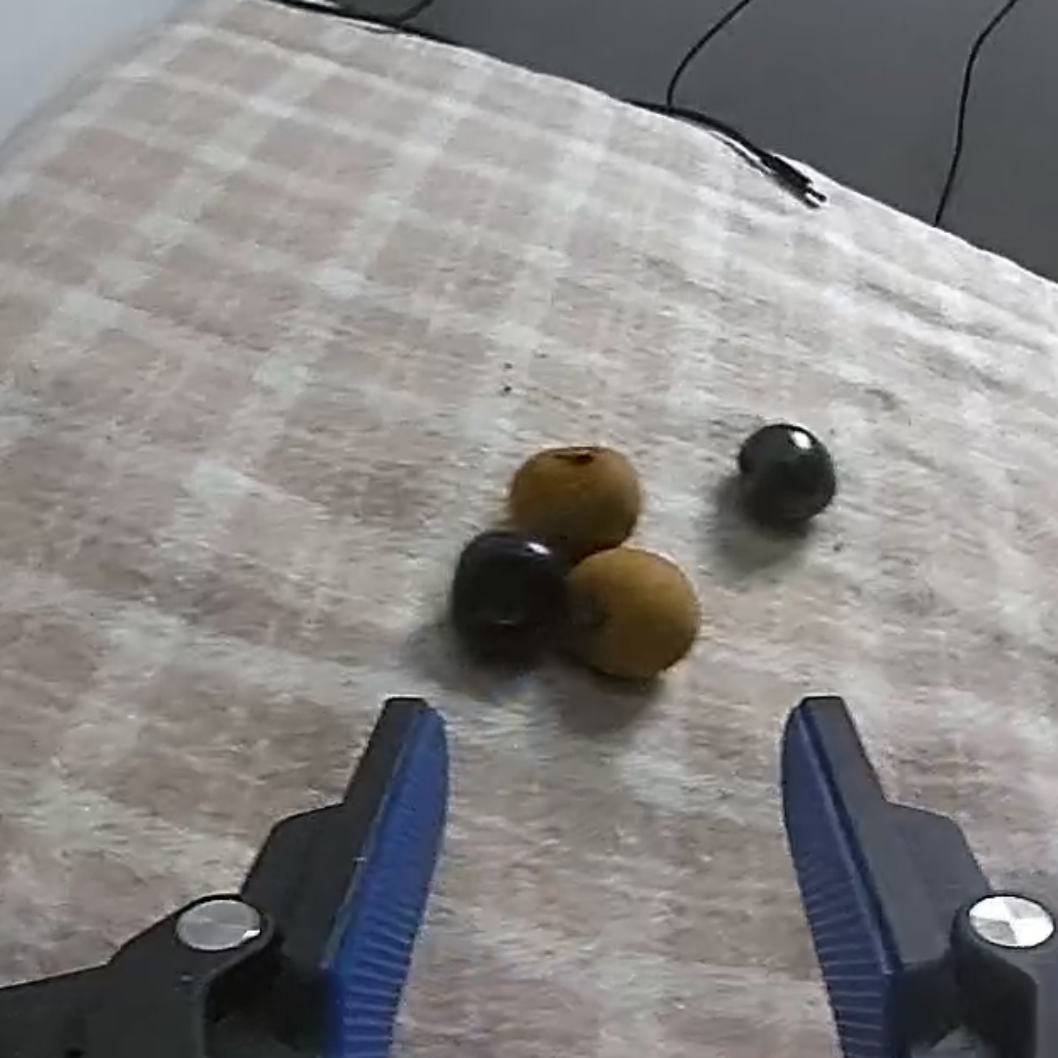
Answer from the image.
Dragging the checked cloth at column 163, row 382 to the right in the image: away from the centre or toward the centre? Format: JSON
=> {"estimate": "toward the centre"}
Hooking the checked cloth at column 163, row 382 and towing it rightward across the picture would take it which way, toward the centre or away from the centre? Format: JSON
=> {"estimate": "toward the centre"}
